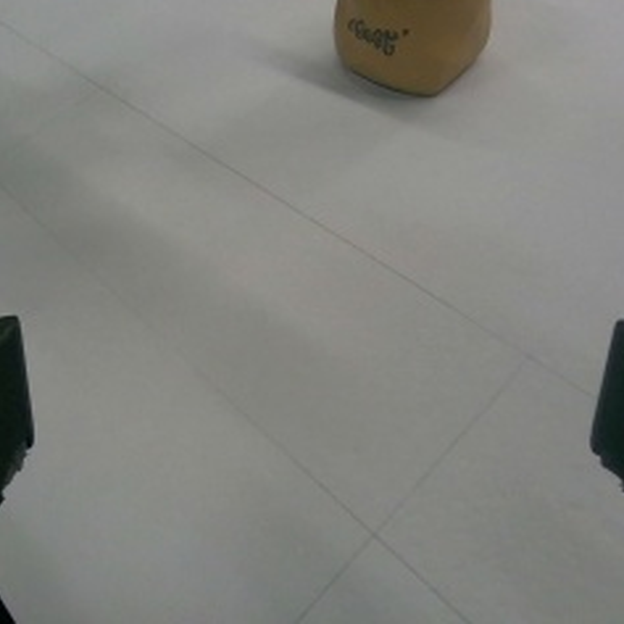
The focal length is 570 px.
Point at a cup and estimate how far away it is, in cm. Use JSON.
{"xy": [412, 38], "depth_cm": 28.7}
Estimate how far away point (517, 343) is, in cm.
22.6
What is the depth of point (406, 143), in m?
0.30
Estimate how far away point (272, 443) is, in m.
0.22
